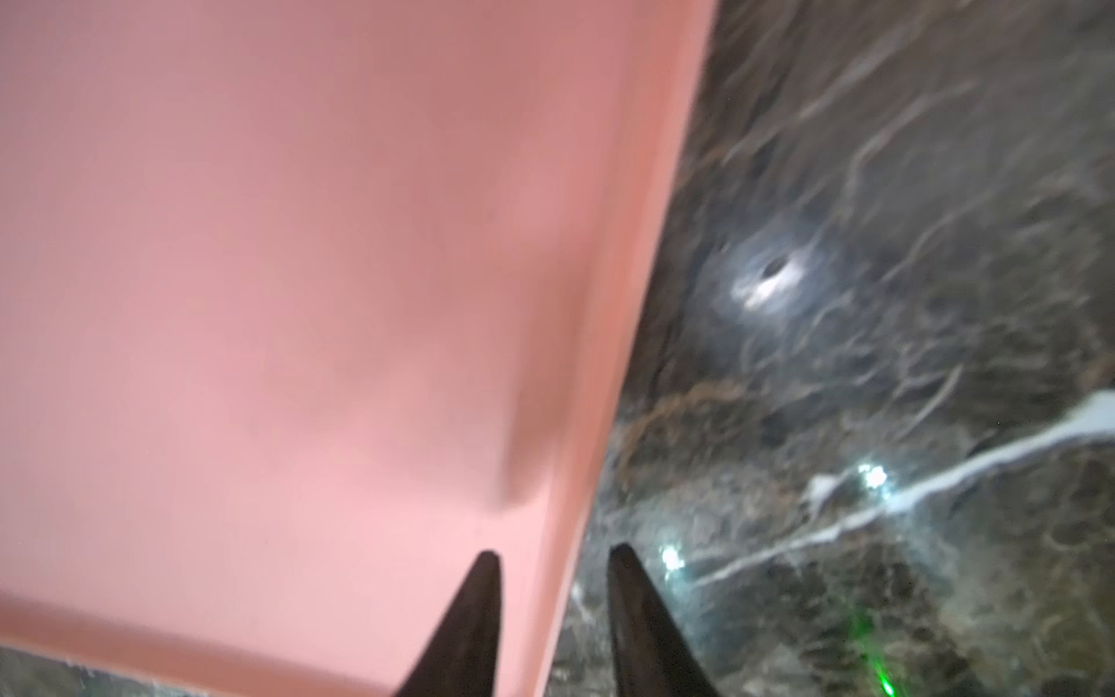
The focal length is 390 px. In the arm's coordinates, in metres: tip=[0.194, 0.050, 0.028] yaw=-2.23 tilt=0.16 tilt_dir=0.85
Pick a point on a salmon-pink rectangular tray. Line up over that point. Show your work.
Salmon-pink rectangular tray: at (331, 209)
Where the gripper would land: (560, 520)
Error right in the image ≈ -0.048 m
Error up in the image ≈ 0.074 m
Image right, in the arm's axes = (cos(yaw), sin(yaw)) = (cos(-2.23), sin(-2.23)) = (-0.612, -0.790)
Image up, in the arm's axes = (-sin(yaw), cos(yaw)) = (0.790, -0.612)
Move = error right × image right + error up × image up = -0.048 × (-0.612, -0.790) + 0.074 × (0.790, -0.612) = (0.088, -0.007) m
Target = tip + move = (0.194, 0.050) + (0.088, -0.007) = (0.282, 0.043) m
Distance to move = √(0.088² + (-0.007)²) = 0.088 m
Lined up to begin with (within 0.02 m)? 0.088 ≥ 0.02, so no
